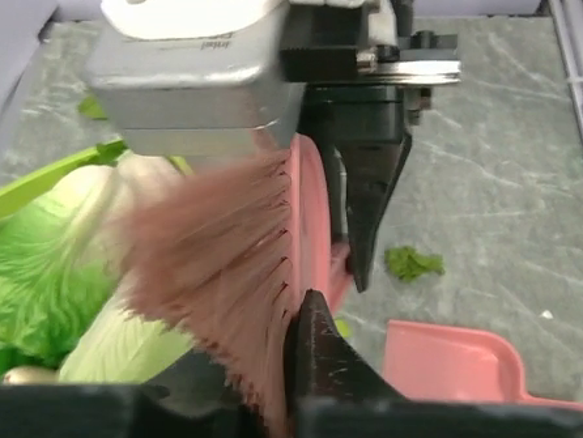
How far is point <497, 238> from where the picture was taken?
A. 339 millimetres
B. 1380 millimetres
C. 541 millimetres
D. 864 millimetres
C
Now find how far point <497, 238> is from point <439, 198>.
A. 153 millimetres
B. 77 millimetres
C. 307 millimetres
B
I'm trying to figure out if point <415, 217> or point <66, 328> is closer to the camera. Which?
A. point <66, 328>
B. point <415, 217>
A
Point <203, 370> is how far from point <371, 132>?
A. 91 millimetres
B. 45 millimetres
A
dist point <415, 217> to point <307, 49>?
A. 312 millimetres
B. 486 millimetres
B
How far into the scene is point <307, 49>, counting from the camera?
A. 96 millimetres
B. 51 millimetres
A
